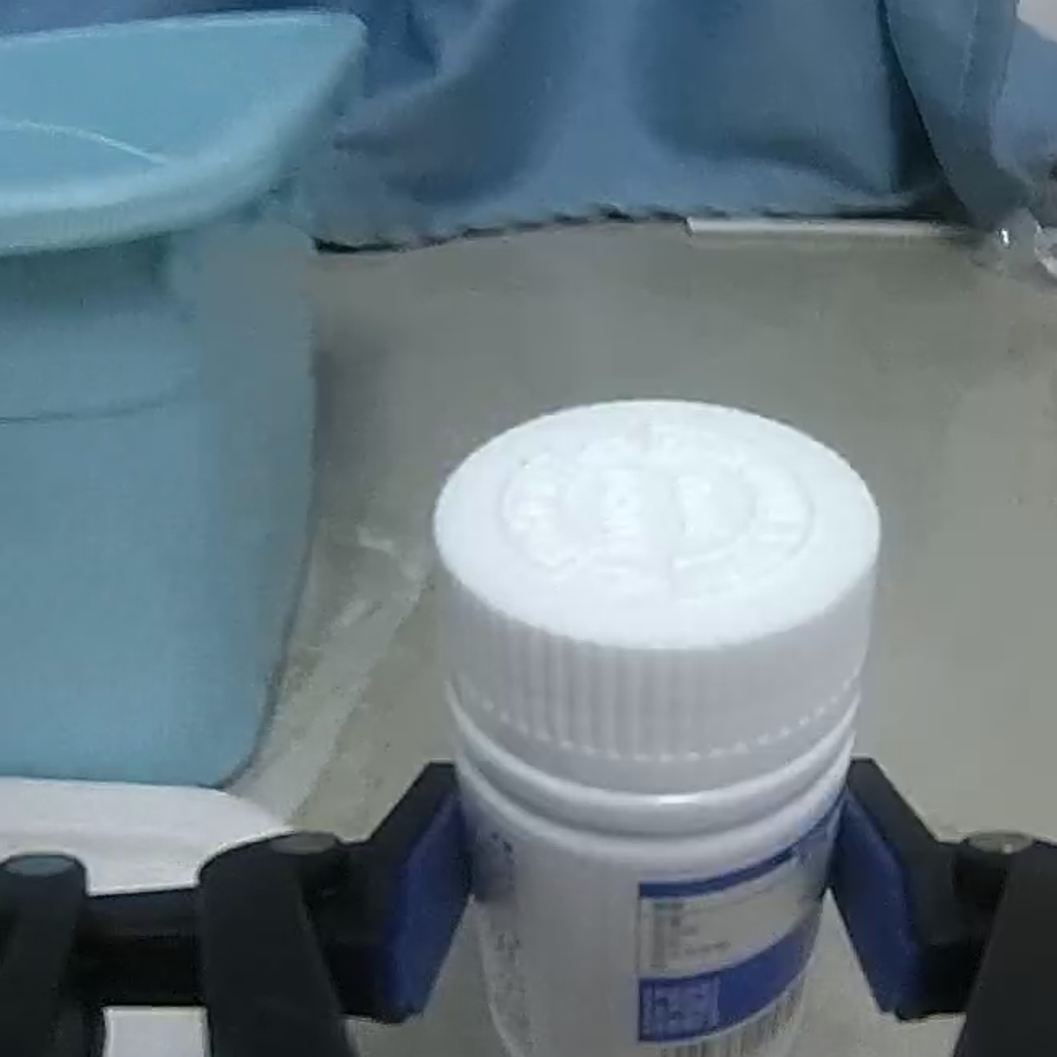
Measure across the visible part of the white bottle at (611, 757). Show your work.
Physical size: about 3.8 cm
Endpoints: (456, 757), (849, 757)
Size in pixels = 849 - 456 = 393 px
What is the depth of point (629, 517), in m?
0.112
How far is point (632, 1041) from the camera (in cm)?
12.3
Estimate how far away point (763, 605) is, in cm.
10.2
